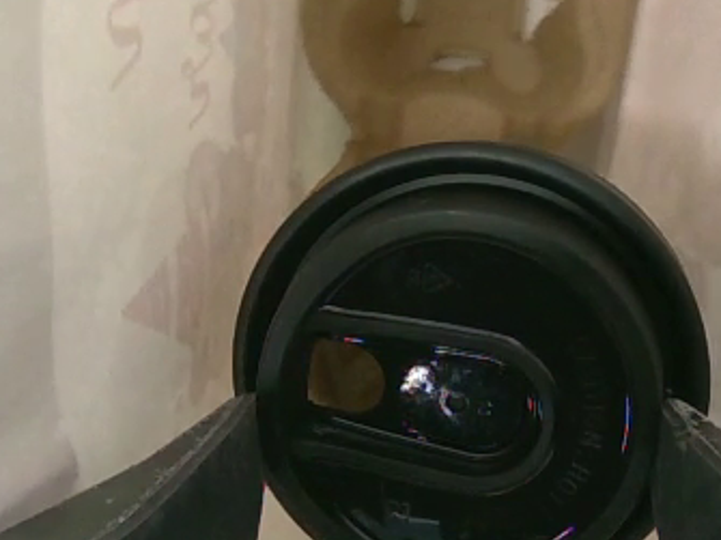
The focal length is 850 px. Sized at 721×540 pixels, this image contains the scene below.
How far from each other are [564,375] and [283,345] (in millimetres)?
49

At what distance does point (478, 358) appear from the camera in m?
0.143

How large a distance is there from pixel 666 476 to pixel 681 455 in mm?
11

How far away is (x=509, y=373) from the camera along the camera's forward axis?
0.468 ft

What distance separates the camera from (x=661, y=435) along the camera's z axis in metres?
0.129

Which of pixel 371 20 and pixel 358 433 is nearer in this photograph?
pixel 358 433

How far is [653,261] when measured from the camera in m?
0.142

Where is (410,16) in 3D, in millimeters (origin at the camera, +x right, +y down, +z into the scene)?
(19, -91, 309)

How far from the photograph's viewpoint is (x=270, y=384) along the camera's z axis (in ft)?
0.493

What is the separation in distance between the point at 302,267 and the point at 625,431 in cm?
6.2

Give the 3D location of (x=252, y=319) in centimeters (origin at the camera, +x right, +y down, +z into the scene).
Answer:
(-1.9, 0.9, 15.7)

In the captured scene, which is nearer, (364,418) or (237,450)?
(237,450)

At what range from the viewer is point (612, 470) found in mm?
142

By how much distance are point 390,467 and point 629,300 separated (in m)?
0.051

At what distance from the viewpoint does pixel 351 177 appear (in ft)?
0.497

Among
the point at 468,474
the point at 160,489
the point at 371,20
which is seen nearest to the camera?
the point at 160,489

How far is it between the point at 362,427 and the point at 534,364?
0.107ft

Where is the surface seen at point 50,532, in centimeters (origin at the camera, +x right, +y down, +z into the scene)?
(-3.2, 2.7, 9.0)

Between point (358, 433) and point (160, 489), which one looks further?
point (358, 433)

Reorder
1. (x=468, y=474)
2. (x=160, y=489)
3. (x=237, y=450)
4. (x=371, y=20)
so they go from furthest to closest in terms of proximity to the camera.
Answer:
(x=371, y=20) > (x=468, y=474) > (x=237, y=450) > (x=160, y=489)

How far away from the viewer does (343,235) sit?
0.473 ft

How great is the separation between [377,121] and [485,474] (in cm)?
18.6

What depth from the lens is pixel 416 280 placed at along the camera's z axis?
0.143 meters
